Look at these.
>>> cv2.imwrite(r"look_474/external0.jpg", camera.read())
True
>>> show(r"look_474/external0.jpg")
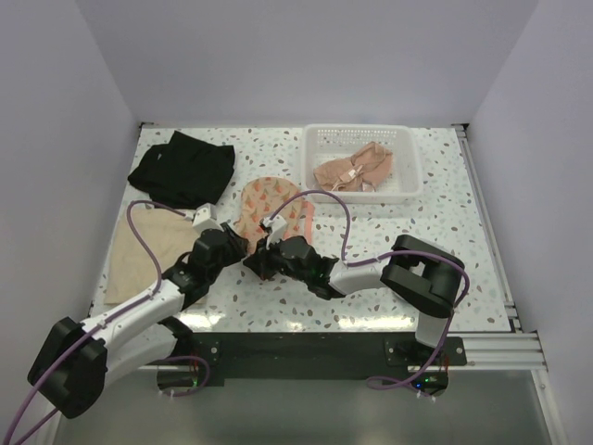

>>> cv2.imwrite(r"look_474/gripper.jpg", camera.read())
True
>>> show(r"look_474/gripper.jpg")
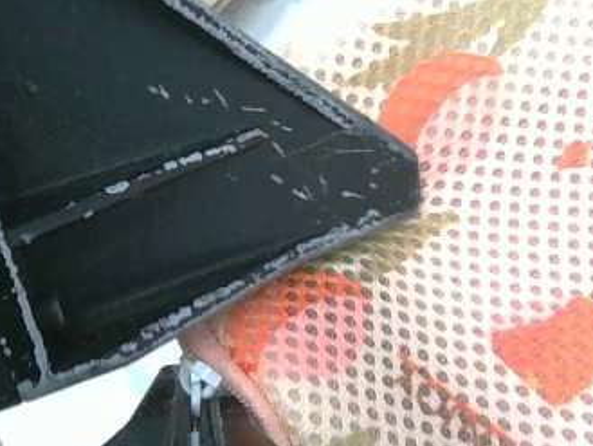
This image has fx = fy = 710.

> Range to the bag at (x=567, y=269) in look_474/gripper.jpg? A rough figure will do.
The camera is 14 centimetres from the bag at (x=567, y=269) in look_474/gripper.jpg.
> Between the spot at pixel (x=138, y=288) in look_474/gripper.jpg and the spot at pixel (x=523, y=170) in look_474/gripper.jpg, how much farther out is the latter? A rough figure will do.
The spot at pixel (x=523, y=170) in look_474/gripper.jpg is farther by 3 centimetres.
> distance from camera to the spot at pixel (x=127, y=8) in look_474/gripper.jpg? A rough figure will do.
Depth: 11 centimetres.
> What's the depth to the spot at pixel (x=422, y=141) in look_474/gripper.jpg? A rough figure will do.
The camera is 15 centimetres from the spot at pixel (x=422, y=141) in look_474/gripper.jpg.
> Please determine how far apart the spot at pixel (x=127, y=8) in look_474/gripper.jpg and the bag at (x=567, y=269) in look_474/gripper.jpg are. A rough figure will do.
They're about 9 centimetres apart.
